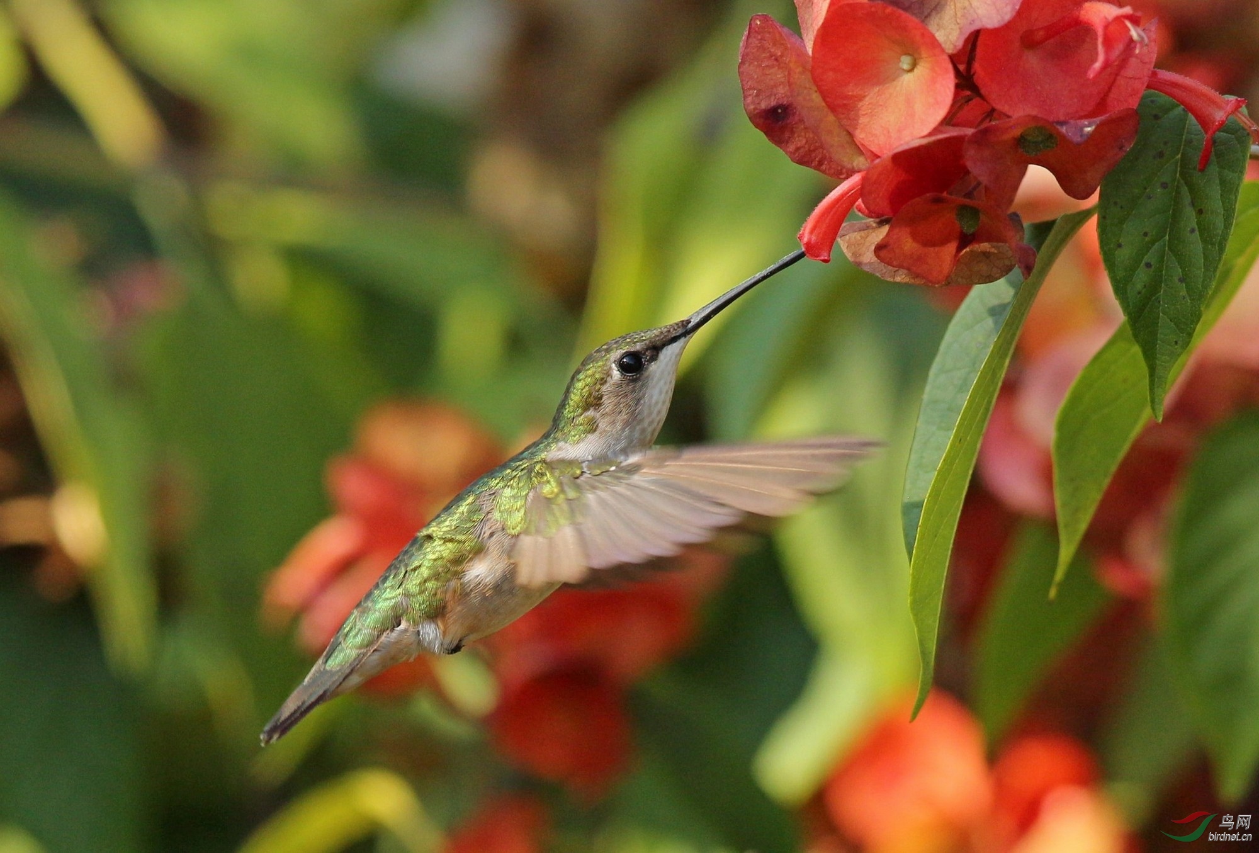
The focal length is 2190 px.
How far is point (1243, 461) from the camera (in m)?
0.310
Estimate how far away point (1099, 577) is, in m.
0.327
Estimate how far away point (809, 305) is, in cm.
35.1
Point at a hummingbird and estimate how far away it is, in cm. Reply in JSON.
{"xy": [569, 514], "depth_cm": 27.8}
